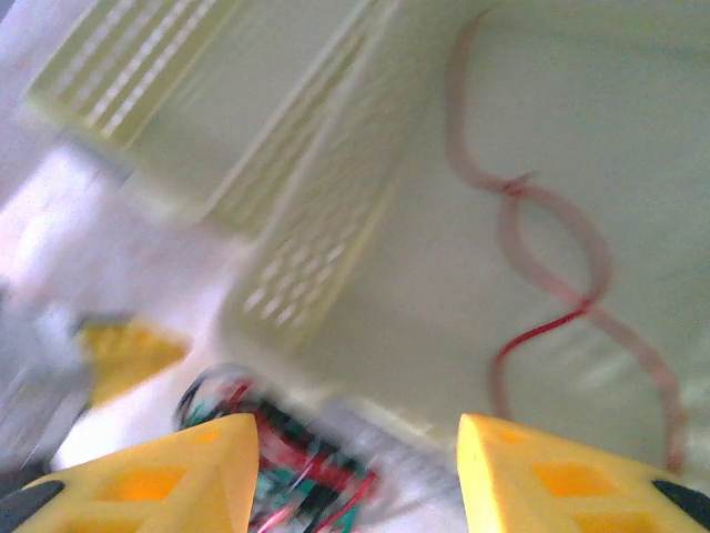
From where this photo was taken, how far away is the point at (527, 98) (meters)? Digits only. 0.275
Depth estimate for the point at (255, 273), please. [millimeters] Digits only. 209
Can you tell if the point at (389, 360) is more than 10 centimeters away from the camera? Yes
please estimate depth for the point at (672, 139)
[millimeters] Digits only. 241
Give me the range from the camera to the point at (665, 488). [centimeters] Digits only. 6.2
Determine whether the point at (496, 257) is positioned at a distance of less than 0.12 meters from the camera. No
